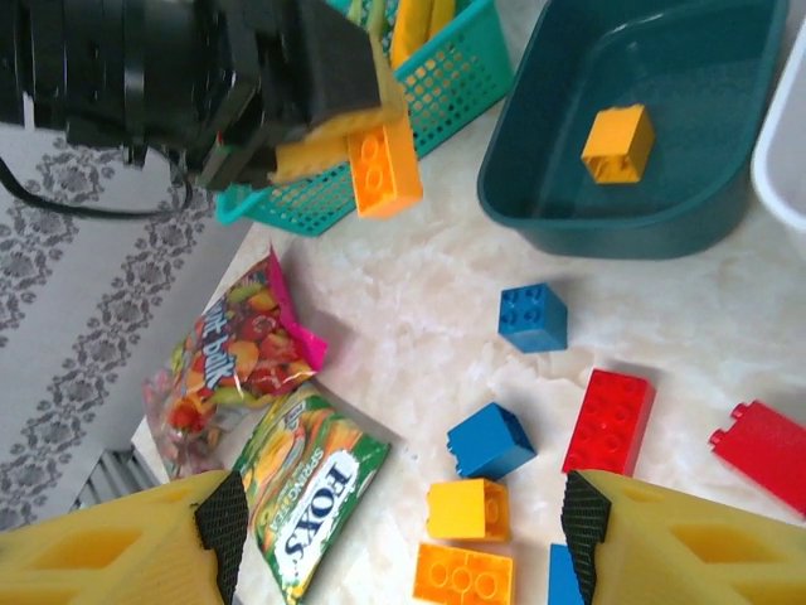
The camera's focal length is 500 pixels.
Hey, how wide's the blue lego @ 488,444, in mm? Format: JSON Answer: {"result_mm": 47}
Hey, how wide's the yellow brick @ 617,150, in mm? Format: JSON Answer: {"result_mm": 45}
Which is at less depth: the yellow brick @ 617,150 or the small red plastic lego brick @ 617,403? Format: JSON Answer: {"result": "small red plastic lego brick"}
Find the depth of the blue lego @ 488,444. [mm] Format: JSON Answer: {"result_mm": 298}
